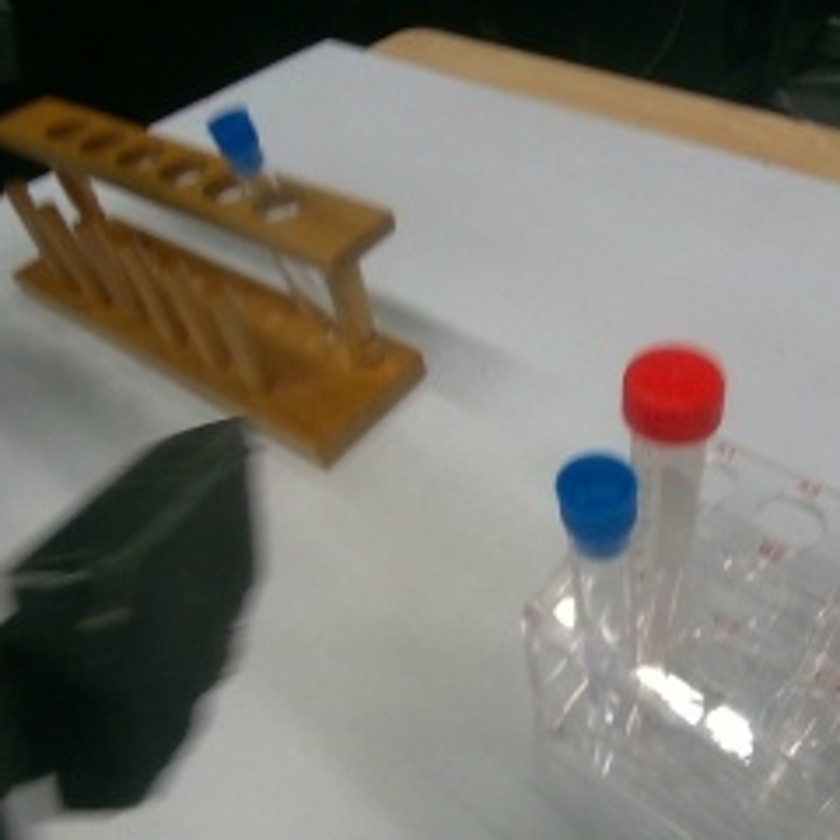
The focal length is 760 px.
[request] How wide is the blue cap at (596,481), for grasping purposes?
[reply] About 14 mm.
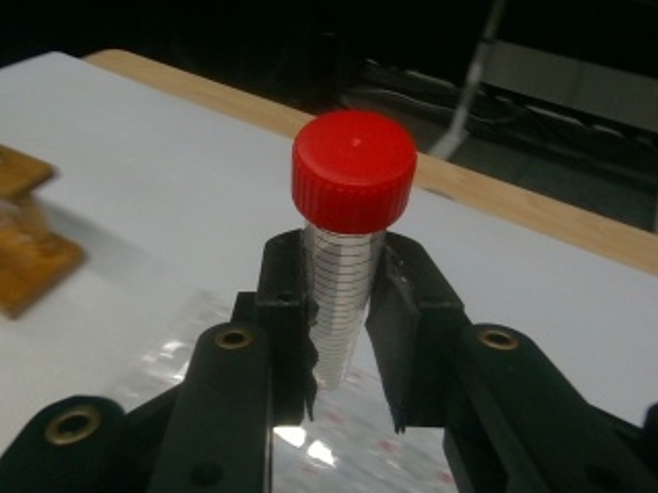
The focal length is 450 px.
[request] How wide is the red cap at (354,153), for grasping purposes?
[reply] About 16 mm.
